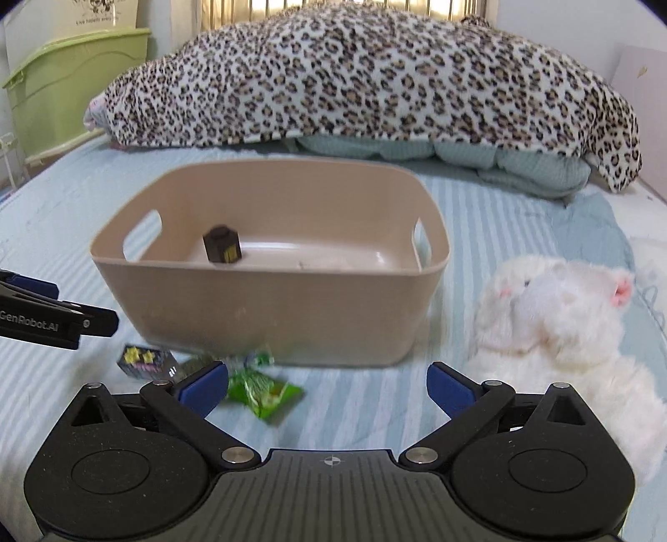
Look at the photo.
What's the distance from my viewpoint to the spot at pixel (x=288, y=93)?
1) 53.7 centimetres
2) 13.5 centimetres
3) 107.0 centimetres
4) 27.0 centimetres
1)
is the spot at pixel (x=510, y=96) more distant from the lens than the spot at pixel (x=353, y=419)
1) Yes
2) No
1)
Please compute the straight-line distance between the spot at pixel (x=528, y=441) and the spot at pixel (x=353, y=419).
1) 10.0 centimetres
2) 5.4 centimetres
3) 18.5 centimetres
3)
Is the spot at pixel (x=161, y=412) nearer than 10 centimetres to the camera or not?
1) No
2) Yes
2)
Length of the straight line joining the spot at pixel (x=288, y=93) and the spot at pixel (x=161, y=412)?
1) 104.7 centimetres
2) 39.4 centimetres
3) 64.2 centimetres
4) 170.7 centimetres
3)
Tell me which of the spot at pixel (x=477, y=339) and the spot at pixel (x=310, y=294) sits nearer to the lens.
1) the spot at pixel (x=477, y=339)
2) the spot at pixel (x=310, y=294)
2)
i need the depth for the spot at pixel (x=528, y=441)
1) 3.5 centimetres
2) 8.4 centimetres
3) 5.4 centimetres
3)
